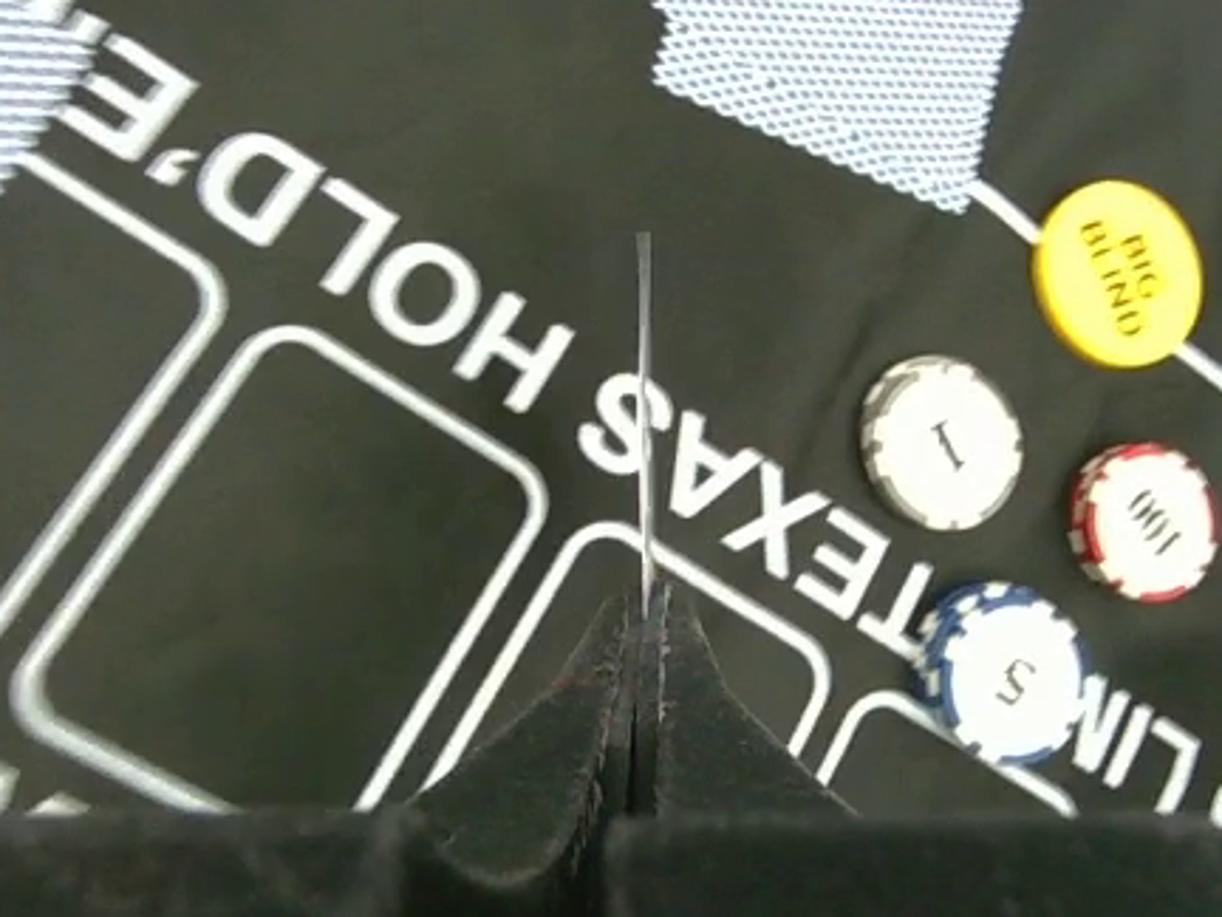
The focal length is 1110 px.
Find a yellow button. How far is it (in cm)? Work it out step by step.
Position in the image: (1118, 270)
Edge pixels: (1118, 179), (1118, 369)
Span in pixels = 369 - 179 = 190 px
Real span ≈ 5.2 cm
Distance = focal length · real span / span in pixels = 1110 · 5.2 / 190 = 30.4 cm
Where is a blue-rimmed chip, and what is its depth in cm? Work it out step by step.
Position in the image: (1008, 666)
Edge pixels: (937, 604), (1071, 738)
Span in pixels = √((1071 - 937)² + (738 - 604)²) = 190 px
Real span ≈ 4.6 cm
Distance = focal length · real span / span in pixels = 1110 · 4.6 / 190 = 26.9 cm
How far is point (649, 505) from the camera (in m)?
0.249
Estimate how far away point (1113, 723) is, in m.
0.287
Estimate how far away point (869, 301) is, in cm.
27.7
